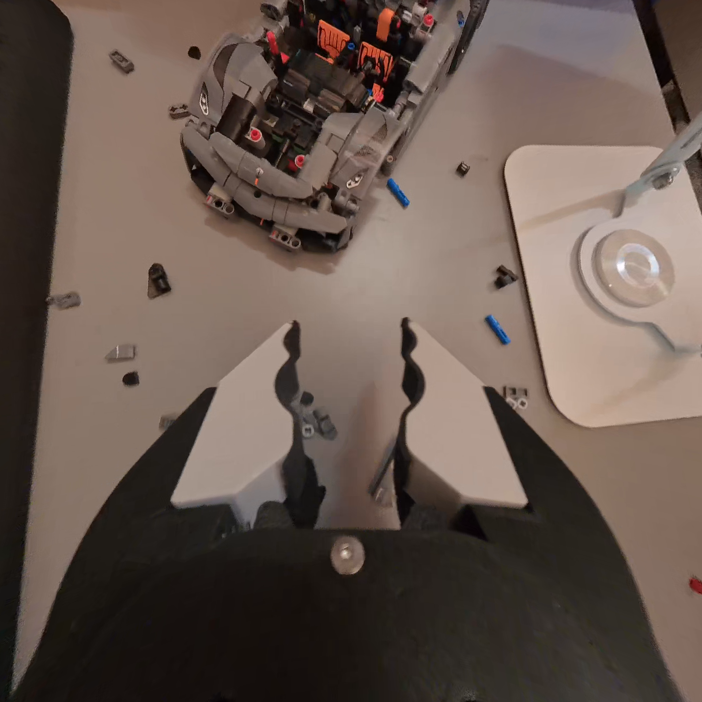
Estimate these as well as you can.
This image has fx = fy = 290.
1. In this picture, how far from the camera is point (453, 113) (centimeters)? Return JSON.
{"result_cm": 24.6}
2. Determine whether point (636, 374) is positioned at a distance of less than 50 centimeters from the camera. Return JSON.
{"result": true}
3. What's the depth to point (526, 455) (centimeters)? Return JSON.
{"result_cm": 7.1}
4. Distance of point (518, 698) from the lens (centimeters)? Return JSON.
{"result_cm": 3.7}
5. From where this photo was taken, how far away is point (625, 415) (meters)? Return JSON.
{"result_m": 0.208}
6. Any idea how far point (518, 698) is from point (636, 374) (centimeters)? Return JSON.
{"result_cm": 25.9}
